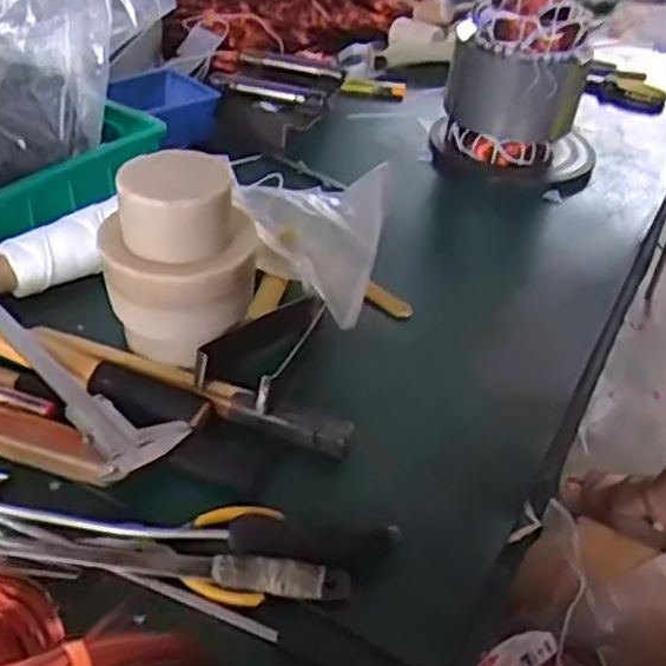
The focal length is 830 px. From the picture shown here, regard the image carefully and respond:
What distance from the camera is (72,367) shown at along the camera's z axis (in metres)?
0.590

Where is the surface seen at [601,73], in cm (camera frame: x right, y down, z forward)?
(40.1, -38.7, 122.5)

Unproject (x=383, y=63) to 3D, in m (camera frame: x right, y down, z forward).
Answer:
(0.075, -0.397, 1.213)

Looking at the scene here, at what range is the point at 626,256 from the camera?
0.891m

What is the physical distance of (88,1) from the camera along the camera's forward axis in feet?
2.370

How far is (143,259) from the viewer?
0.579 meters

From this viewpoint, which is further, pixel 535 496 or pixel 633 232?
pixel 633 232

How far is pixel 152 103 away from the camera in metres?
1.018

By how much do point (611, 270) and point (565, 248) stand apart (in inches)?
4.81

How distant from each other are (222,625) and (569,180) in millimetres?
760

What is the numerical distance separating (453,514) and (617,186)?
577 millimetres

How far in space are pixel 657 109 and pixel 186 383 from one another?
0.931m

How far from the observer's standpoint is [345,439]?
57.3 centimetres

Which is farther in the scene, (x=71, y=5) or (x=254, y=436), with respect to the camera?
(x=71, y=5)

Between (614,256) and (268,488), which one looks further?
(614,256)

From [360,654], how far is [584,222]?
670 mm

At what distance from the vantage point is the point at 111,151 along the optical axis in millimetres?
780

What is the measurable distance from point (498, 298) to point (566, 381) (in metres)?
0.132

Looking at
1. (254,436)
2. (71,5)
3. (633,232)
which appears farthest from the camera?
(633,232)

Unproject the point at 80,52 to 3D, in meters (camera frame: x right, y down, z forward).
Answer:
(-0.224, -0.249, 0.736)

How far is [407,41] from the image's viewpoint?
1.238 meters

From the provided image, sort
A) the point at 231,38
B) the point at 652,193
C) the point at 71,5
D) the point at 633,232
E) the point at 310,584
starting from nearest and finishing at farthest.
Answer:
the point at 310,584
the point at 71,5
the point at 633,232
the point at 652,193
the point at 231,38

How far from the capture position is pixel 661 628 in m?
0.946
